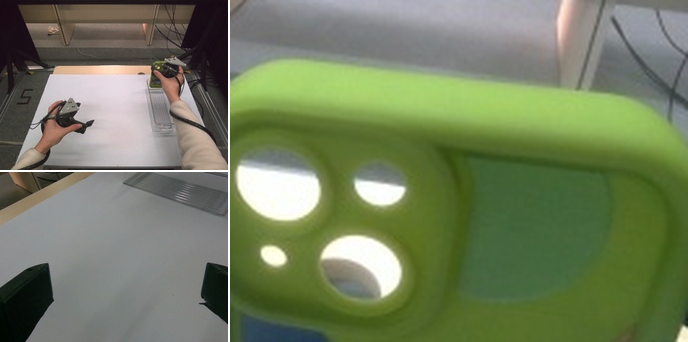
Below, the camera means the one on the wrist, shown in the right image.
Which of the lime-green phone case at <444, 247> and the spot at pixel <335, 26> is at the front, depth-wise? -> The lime-green phone case at <444, 247> is closest.
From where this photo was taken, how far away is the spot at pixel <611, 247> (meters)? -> Approximately 0.088 meters.
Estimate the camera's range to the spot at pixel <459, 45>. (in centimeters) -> That's 188.5 centimeters.
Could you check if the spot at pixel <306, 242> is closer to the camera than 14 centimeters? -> Yes
